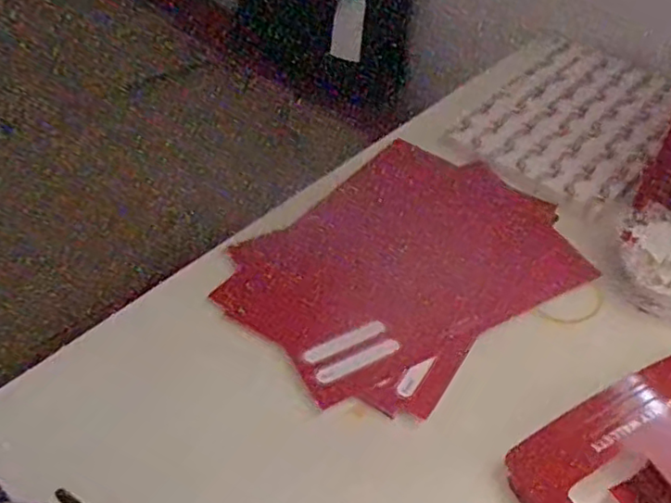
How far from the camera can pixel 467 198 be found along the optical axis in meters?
0.56

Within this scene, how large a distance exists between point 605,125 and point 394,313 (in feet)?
1.07

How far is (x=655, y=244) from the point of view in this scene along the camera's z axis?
49.2 centimetres

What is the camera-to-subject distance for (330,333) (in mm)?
473

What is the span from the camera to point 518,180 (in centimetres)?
58.0

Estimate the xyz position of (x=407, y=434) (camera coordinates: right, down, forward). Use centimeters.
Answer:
(4.9, 12.4, 42.0)

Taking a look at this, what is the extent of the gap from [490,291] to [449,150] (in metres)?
0.17

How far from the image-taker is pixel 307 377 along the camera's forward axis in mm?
448

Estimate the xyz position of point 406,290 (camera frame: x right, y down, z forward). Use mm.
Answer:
(57, 32, 499)

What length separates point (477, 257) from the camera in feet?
1.69

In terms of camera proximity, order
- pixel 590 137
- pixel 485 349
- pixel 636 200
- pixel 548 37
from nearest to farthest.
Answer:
1. pixel 485 349
2. pixel 636 200
3. pixel 590 137
4. pixel 548 37

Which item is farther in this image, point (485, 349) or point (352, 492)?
point (485, 349)

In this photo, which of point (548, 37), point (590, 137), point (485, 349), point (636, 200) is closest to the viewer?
point (485, 349)

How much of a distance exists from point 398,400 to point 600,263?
0.731 feet

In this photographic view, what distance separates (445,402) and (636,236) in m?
0.22

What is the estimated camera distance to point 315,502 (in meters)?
0.40

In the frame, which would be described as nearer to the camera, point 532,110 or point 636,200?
point 636,200

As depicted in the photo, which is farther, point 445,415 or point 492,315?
point 492,315

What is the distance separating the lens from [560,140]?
0.62 metres

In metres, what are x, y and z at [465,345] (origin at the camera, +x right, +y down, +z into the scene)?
(0.097, 0.069, 0.457)

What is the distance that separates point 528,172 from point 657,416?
26.5 cm

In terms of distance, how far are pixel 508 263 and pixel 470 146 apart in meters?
0.15

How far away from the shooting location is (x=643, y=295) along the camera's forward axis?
47.2 cm
